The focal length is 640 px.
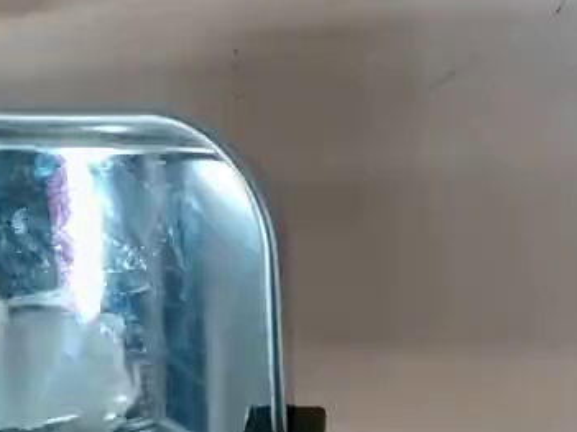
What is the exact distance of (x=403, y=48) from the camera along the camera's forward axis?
14.71 inches

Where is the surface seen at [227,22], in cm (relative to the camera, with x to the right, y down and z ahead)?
(-3.7, -11.9, 39.0)

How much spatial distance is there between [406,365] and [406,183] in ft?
0.467

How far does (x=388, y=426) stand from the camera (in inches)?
19.20

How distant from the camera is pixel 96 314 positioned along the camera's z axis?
0.597 ft

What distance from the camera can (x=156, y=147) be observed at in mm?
156

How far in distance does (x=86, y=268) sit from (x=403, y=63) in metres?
0.257

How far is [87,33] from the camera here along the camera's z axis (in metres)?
0.412

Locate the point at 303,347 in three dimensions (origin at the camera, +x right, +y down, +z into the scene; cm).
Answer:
(1.2, 9.7, 47.3)

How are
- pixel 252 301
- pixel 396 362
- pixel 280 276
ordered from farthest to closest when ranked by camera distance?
pixel 396 362
pixel 252 301
pixel 280 276

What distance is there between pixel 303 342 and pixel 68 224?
12.38 inches

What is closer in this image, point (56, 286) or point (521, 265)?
point (56, 286)

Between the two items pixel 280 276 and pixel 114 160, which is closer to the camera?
pixel 280 276

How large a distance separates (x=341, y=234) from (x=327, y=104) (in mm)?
89

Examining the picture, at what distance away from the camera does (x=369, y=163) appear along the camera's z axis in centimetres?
40.5

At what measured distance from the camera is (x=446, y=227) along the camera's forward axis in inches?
16.20

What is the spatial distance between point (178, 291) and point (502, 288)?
311 millimetres

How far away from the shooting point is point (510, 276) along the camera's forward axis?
16.39 inches

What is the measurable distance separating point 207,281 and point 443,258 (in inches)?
11.47

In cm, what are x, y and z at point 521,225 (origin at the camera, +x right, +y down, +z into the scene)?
(15.0, 0.6, 40.0)

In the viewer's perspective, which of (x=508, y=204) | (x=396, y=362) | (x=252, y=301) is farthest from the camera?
(x=396, y=362)

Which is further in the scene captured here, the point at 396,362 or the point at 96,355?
the point at 396,362

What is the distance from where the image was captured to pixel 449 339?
44.5cm
